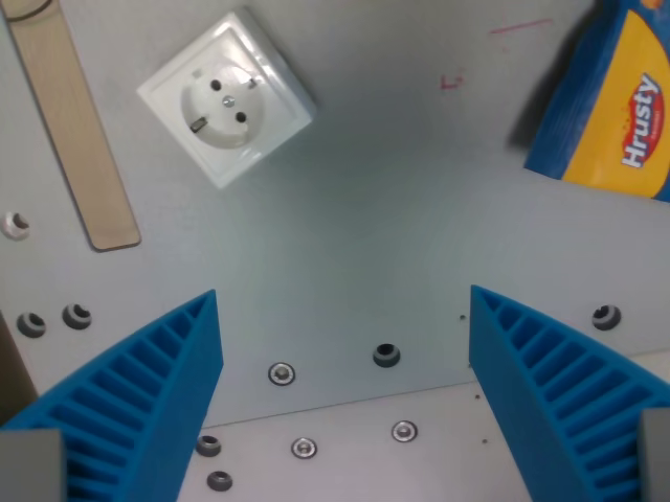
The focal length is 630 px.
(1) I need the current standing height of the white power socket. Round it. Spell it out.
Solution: Five centimetres
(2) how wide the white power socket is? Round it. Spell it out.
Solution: Seven centimetres
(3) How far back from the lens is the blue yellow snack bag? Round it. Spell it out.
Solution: Thirty-two centimetres
